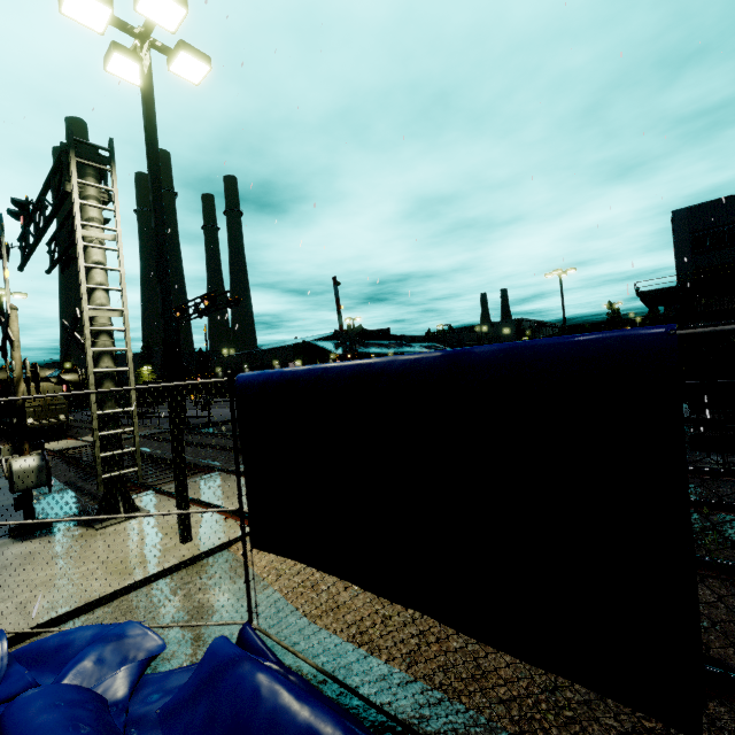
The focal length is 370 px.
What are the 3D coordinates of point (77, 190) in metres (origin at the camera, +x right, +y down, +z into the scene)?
(-6.45, -3.95, 8.17)

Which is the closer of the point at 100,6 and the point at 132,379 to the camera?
the point at 100,6

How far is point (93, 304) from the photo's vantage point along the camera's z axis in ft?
28.1

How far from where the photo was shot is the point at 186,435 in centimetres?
2328

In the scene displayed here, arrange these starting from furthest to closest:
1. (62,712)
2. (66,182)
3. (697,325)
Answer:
(697,325) > (66,182) > (62,712)

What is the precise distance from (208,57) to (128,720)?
10.8 m

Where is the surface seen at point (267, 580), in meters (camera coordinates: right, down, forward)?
(-1.56, 3.31, 5.71)

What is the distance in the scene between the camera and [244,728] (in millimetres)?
2980

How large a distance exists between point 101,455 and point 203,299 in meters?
16.2

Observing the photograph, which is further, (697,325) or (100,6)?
(697,325)

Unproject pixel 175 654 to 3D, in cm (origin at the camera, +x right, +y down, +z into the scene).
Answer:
(-226, 337, 432)

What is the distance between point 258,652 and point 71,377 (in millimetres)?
6926

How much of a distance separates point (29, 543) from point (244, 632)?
6.79 metres

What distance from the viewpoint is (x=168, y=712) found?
11.2 ft

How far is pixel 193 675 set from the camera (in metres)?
3.69

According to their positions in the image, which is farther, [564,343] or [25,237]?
[25,237]

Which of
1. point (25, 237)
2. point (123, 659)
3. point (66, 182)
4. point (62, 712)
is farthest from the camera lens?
point (25, 237)

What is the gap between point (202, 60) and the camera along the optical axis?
766 centimetres

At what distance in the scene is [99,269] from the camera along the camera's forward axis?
8.64 metres

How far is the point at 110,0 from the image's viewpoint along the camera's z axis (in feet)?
21.1

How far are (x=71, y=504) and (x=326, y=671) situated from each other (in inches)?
438

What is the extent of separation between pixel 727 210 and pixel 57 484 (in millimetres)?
49134

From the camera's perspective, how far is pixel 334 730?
9.22ft
